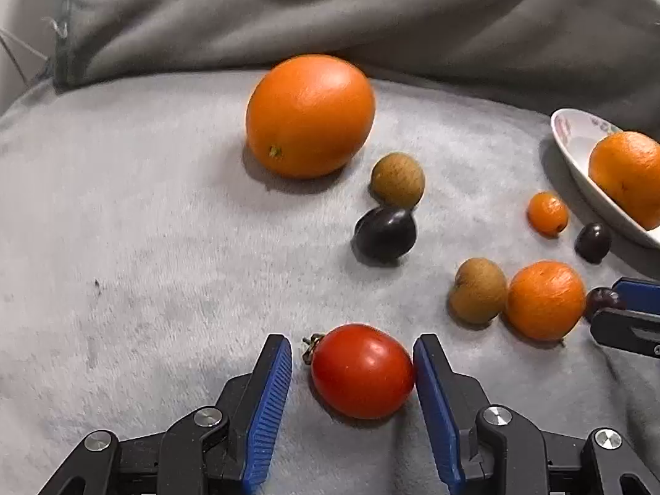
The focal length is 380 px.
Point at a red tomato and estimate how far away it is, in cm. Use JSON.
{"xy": [361, 370], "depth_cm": 10.8}
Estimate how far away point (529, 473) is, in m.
0.058
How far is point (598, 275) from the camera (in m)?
0.199
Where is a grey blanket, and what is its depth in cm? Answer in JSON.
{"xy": [107, 262], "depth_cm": 13.7}
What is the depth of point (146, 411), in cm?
10.4
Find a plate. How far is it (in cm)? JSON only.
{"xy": [577, 131], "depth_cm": 29.2}
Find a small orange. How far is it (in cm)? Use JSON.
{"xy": [546, 298], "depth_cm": 14.4}
